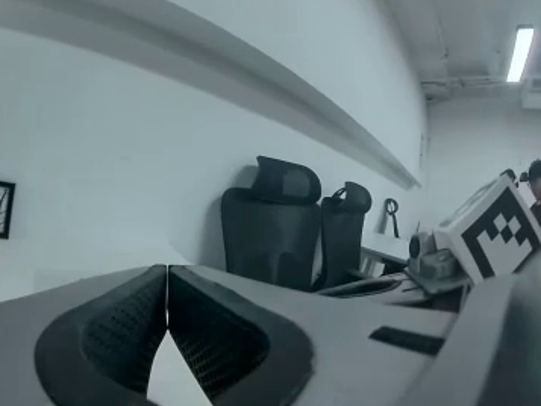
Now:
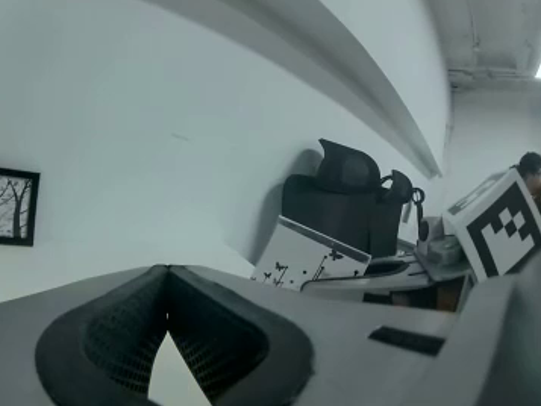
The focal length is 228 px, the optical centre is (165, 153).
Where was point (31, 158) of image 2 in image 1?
[9, 171]
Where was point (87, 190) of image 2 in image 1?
[51, 197]
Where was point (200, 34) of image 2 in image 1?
[143, 75]
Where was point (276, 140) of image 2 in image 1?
[216, 158]
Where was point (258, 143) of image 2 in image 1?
[198, 161]
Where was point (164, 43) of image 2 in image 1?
[112, 84]
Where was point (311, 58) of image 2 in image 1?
[252, 86]
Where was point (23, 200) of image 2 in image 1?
[2, 203]
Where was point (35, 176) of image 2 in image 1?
[12, 185]
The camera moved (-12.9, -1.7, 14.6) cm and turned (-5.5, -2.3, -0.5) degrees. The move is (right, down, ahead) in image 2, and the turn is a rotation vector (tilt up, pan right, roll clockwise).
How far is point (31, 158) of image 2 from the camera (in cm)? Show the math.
Same point in image 1: (9, 171)
Lens distortion: too large to triangulate
Depth by eye ~ 42.6 cm
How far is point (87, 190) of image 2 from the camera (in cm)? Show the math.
Same point in image 1: (51, 197)
Lens distortion: too large to triangulate
Depth by eye ~ 47.9 cm
